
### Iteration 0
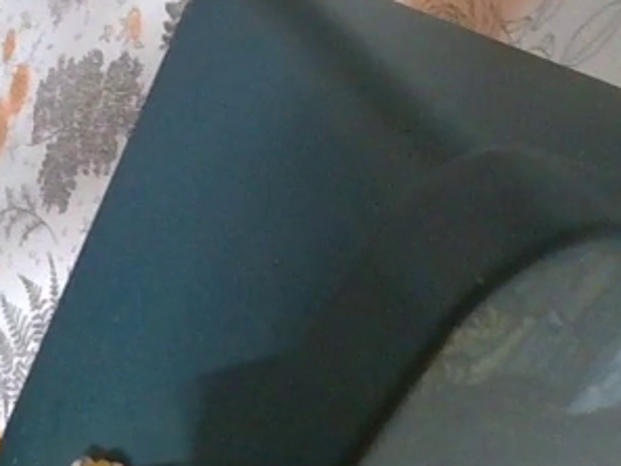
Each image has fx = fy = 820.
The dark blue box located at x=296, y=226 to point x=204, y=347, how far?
Looks like 2.5 centimetres.

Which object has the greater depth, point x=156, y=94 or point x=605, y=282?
I think point x=156, y=94.


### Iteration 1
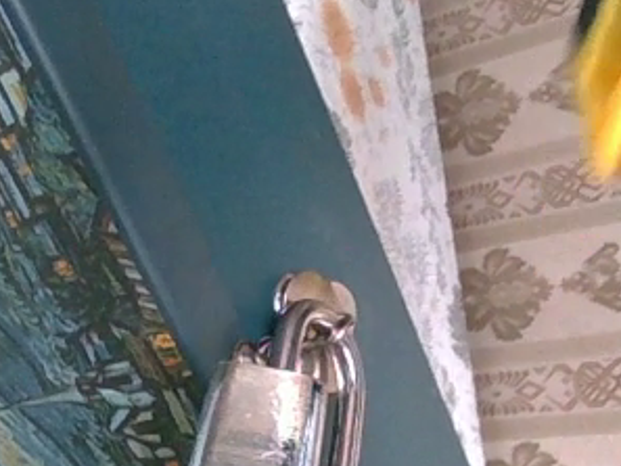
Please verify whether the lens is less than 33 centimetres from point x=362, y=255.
Yep.

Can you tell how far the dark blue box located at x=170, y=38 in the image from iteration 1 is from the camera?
12.6 centimetres from the camera.

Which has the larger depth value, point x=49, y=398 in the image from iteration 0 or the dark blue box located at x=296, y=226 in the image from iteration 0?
That's point x=49, y=398 in the image from iteration 0.

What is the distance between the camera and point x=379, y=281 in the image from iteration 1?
Its depth is about 17.6 centimetres.

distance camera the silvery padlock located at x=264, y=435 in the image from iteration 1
It's 9.0 centimetres away.

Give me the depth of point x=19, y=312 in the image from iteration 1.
Approximately 12.1 centimetres.

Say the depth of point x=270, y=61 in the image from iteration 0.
Maybe 11.1 centimetres.

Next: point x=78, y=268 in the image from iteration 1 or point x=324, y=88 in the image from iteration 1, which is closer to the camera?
Should be point x=78, y=268 in the image from iteration 1.

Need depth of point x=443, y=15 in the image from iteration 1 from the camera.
Somewhere near 67.2 centimetres.

